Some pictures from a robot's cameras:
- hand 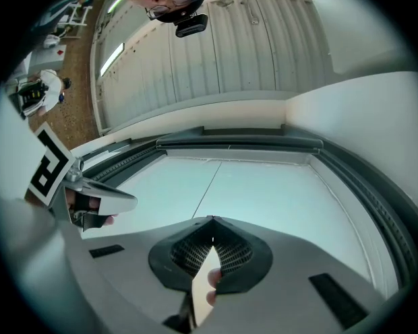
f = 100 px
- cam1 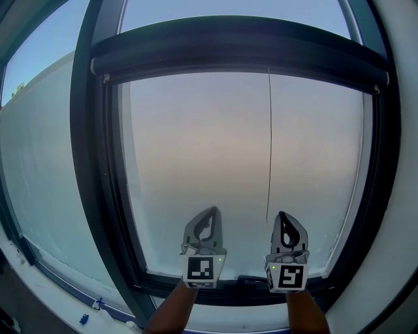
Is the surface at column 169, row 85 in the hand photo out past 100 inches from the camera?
no
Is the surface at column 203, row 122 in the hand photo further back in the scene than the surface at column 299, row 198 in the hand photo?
yes
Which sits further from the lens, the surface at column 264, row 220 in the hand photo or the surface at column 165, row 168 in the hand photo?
the surface at column 165, row 168 in the hand photo
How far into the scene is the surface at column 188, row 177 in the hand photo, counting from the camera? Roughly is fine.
15 inches
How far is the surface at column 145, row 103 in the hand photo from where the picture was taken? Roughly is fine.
66 inches
